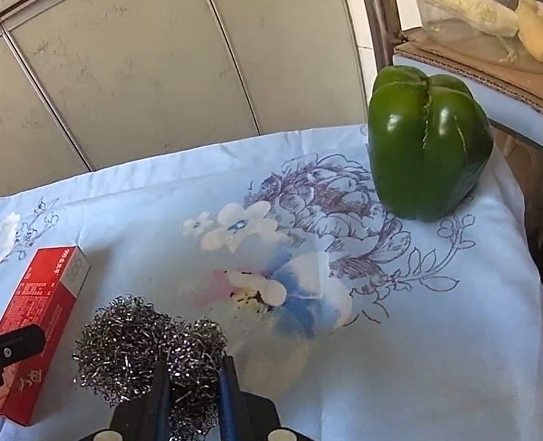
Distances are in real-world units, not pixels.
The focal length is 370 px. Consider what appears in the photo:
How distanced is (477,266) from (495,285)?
0.052ft

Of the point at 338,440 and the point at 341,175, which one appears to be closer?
the point at 338,440

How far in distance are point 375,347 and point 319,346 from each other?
0.028m

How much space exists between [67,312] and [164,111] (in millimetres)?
606

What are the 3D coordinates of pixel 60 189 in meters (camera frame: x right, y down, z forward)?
(-0.218, -0.039, 0.339)

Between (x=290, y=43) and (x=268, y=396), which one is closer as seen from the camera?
(x=268, y=396)

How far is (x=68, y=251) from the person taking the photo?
0.754ft

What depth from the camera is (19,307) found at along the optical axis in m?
0.201

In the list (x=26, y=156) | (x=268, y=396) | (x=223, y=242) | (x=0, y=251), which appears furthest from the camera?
(x=26, y=156)

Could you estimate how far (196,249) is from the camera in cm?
24.3

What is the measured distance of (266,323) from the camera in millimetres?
190

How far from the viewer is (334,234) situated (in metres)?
0.222

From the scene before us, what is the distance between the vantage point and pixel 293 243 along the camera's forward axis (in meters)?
0.229

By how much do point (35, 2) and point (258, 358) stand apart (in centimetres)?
70.0

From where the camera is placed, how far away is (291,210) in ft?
0.822

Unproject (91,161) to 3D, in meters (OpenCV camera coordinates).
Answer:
(-0.367, -0.135, 0.695)

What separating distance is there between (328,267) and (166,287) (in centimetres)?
10.2

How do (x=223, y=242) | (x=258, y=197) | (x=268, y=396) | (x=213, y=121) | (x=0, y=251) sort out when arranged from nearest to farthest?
(x=268, y=396) → (x=223, y=242) → (x=258, y=197) → (x=0, y=251) → (x=213, y=121)

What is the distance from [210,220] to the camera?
0.261 meters

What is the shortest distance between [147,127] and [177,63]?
154mm

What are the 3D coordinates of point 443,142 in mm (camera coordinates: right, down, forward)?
(89, -42, 170)

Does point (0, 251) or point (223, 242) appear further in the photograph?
point (0, 251)

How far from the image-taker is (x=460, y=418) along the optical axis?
12.8 cm
